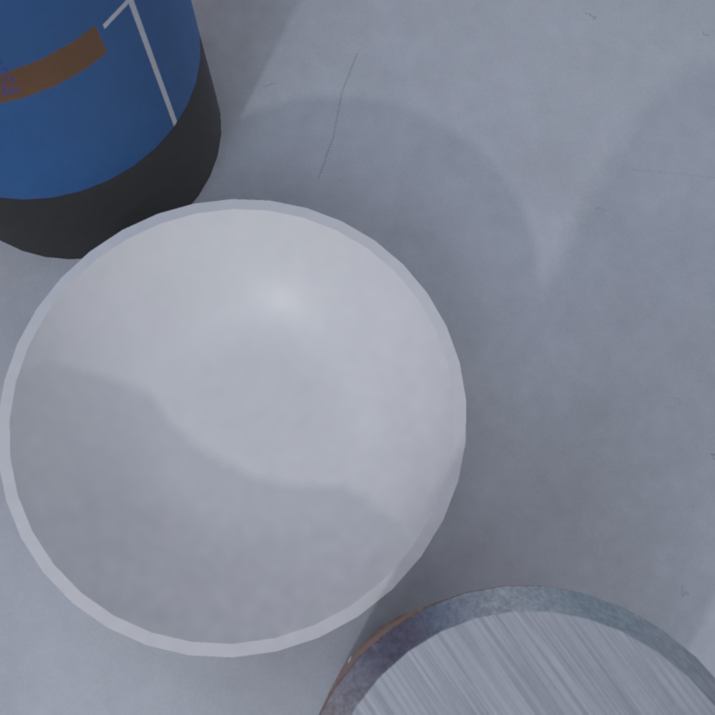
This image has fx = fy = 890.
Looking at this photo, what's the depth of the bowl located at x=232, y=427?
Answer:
10.0 inches
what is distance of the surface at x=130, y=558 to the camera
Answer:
9.2 inches
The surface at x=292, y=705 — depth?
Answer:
9.3 inches
